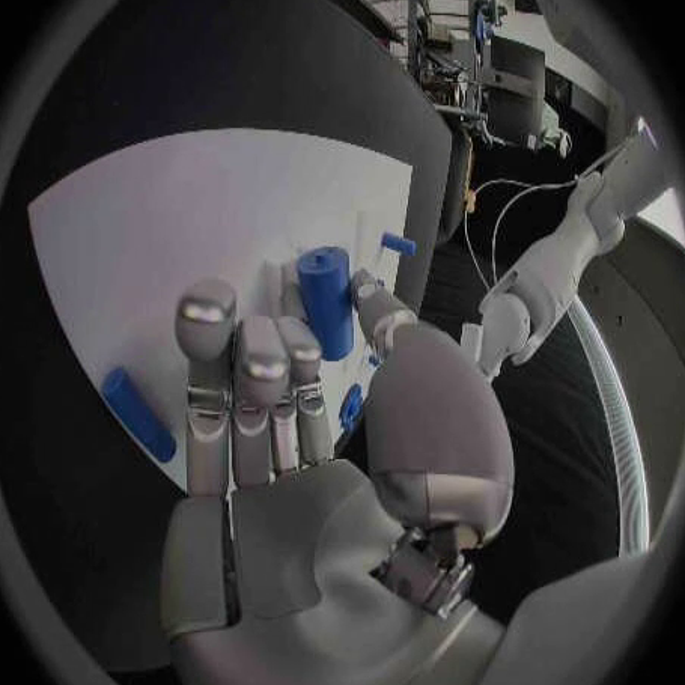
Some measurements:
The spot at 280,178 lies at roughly 0.10m from the camera.
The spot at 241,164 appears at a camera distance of 0.08m.
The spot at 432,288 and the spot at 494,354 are 1.57m apart.
